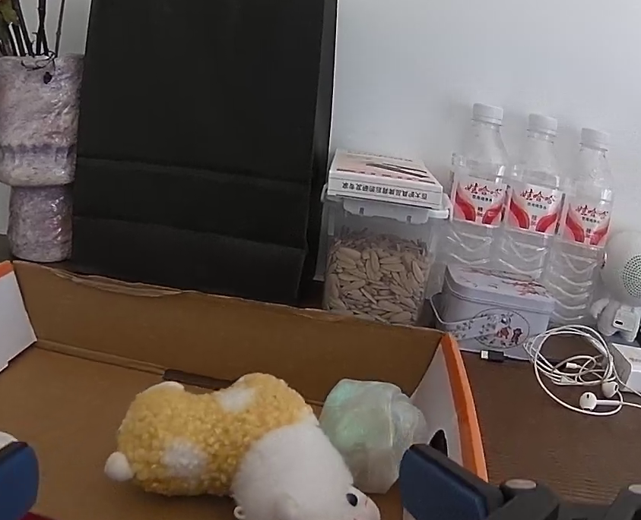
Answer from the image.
Please tell me the depth of pixel (x=338, y=184) as seen from the camera.
A: 9.8 in B: 18.5 in
Answer: B
What's the additional depth of pixel (x=467, y=40) compared with the open cardboard box at (x=220, y=317)?
A: 7.7 in B: 2.1 in C: 3.2 in D: 5.0 in
Answer: A
I want to know how far pixel (x=131, y=497) is from the camera.
A: 10.6 in B: 5.4 in
Answer: A
Can you tell me whether pixel (x=23, y=395) or pixel (x=445, y=497) is closer to the camera?
A: pixel (x=445, y=497) B: pixel (x=23, y=395)
Answer: A
please estimate depth for pixel (x=92, y=397)
A: 5.7 in B: 9.0 in C: 14.0 in D: 21.8 in
Answer: C
